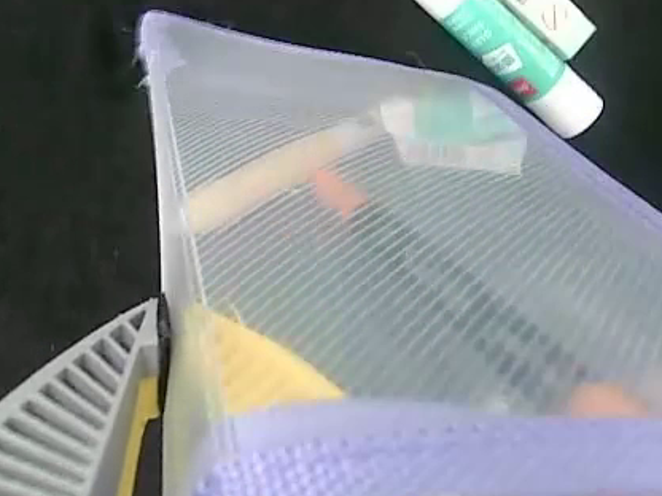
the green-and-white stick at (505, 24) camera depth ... 11.4 in
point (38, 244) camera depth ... 10.0 in
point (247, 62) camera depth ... 8.1 in
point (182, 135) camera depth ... 7.4 in
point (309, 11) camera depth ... 10.3 in
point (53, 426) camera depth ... 3.0 in
